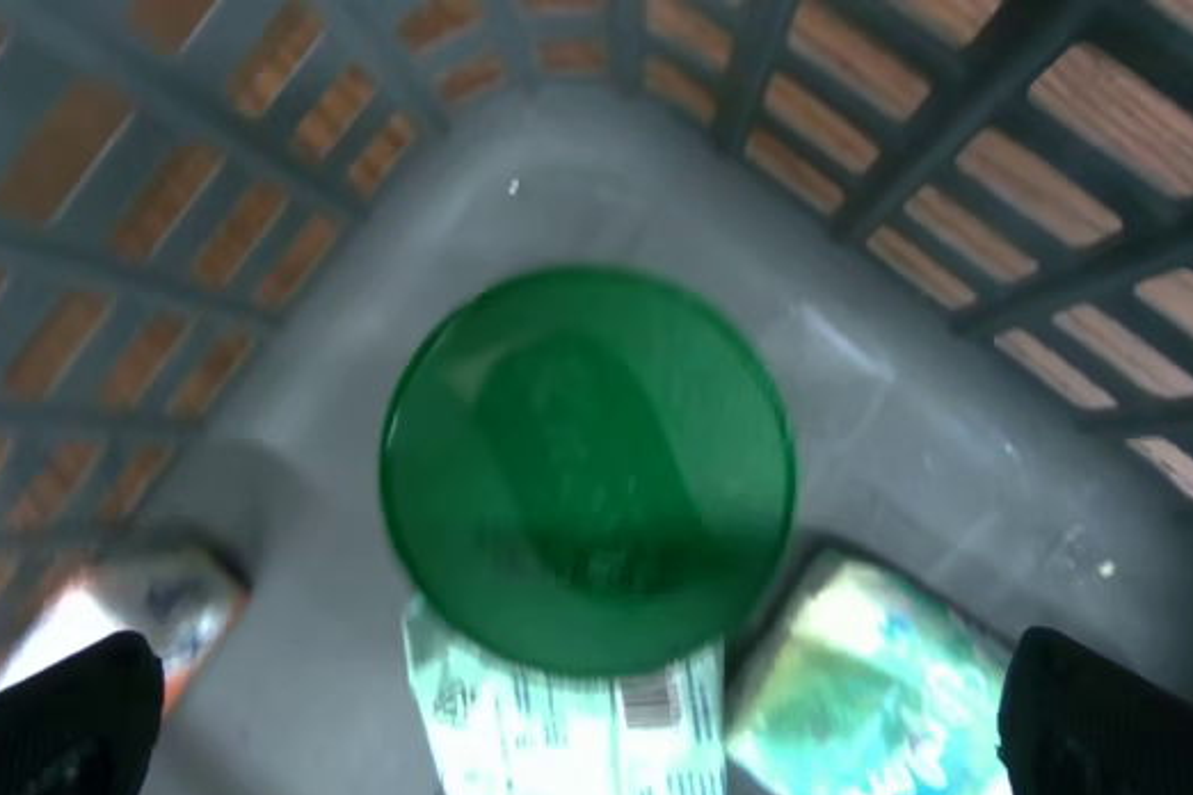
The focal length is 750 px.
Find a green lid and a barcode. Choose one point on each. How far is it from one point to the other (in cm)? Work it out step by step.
Green lid: pixel (593, 467), depth ≈ 11.3 cm
Barcode: pixel (650, 695), depth ≈ 17.6 cm
Offset across the image ≈ 6.1 cm
Depth offset = 17.6 − 11.3 = 6.3 cm
Straight-line distance = √(offset across the image² + depth offset²) = √(6.1² + 6.3²) = 8.8 cm
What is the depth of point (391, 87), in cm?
16.3
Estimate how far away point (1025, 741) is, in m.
0.085
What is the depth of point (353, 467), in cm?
20.8
